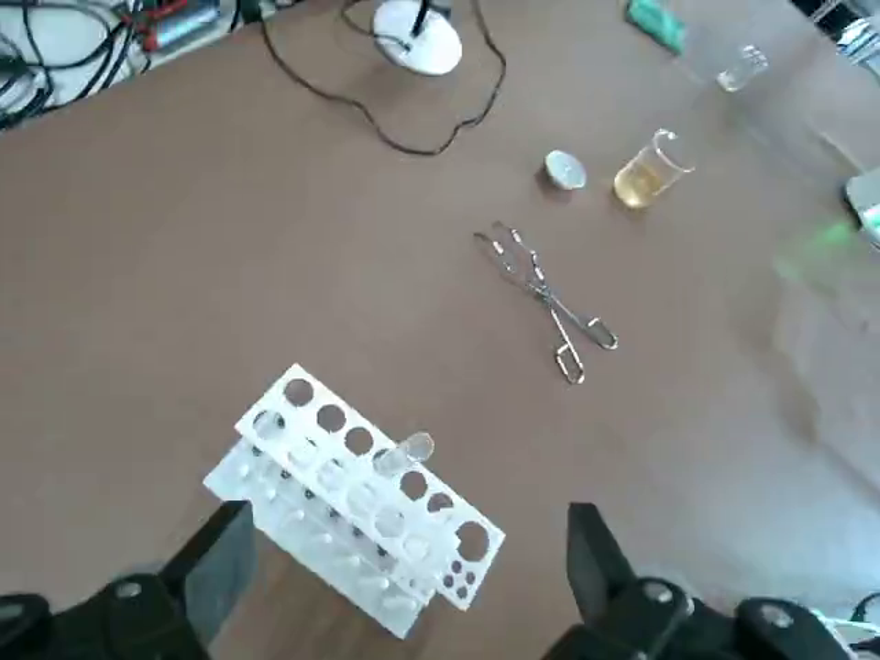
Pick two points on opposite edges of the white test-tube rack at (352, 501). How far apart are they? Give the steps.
Physical span ≈ 22.3 cm
Edges: (242, 416), (471, 603)
Span in the image = √((471 − 242)² + (603 − 416)²) = 296 px
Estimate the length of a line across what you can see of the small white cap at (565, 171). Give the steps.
Physical span ≈ 7.1 cm
Edges: (547, 153), (581, 187)
Span in the image = √((581 − 547)² + (187 − 153)²) = 48 px
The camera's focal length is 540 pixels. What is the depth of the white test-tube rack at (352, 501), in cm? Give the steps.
Distance = focal length × physical span ÷ span in the image = 540 × 22.3 ÷ 296 = 40.7 cm
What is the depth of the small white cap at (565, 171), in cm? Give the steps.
Distance = focal length × physical span ÷ span in the image = 540 × 7.1 ÷ 48 = 79.9 cm
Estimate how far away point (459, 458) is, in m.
0.56
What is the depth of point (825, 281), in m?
0.99
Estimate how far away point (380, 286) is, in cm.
60.2
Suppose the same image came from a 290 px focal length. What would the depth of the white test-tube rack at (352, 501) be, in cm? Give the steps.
Distance = focal length × physical span ÷ span in the image = 290 × 22.3 ÷ 296 = 21.8 cm
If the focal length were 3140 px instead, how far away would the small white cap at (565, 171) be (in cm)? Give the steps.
Distance = focal length × physical span ÷ span in the image = 3140 × 7.1 ÷ 48 = 464.5 cm
